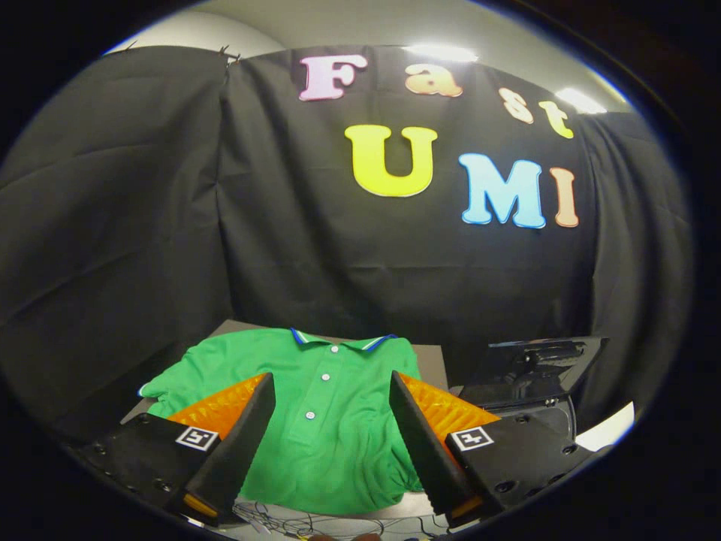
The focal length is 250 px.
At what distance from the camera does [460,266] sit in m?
0.863

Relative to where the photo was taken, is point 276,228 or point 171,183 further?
point 276,228

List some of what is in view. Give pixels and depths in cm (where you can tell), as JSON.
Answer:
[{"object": "grey table", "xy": [431, 362], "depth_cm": 32.2}, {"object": "dark washing machine", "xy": [527, 391], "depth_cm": 36.9}, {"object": "green polo shirt", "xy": [332, 421]}]

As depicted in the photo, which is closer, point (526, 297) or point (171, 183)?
point (171, 183)

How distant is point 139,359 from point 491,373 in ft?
3.009

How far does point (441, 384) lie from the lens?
0.276 meters

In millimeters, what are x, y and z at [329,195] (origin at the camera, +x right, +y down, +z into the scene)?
(-102, -294, 802)

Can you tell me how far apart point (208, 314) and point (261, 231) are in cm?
39.1

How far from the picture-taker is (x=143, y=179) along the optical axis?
1.435 ft

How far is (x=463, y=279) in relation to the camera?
0.873 m

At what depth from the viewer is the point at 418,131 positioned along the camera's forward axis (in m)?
0.744

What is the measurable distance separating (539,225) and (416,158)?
571 millimetres

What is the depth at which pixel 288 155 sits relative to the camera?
74.3cm

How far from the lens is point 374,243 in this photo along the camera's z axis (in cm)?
85.6

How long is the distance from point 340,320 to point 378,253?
1.080ft

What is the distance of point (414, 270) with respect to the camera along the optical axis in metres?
0.876

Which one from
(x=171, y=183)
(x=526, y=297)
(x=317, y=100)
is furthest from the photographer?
(x=526, y=297)

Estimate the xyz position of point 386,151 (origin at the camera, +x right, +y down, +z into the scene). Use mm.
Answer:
(100, -479, 770)
